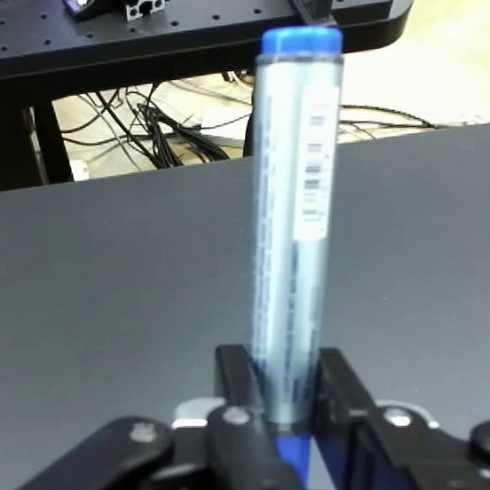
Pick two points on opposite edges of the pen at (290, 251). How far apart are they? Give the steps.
Physical size ≈ 1.7 cm
Edge pixels: (254, 250), (327, 254)
Size in the image = √((327 - 254)² + (254 - 250)²) = 73 px
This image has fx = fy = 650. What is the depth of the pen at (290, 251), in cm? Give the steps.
Depth = focal length × physical size / size in the image = 650 × 1.7 / 73 = 15.1 cm
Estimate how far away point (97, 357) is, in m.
0.363
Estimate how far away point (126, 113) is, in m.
1.448
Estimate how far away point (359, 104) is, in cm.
153.4
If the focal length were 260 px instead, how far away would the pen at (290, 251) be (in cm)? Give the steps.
Depth = focal length × physical size / size in the image = 260 × 1.7 / 73 = 6.1 cm
